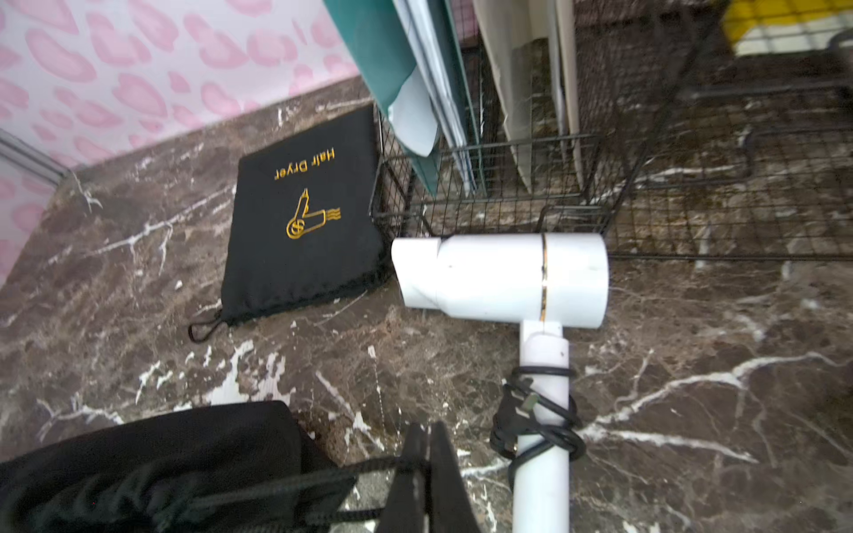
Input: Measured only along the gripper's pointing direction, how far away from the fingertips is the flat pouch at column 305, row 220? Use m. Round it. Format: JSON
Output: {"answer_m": 0.29}
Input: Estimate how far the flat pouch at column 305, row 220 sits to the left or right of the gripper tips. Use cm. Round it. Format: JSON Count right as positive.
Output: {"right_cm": -15}
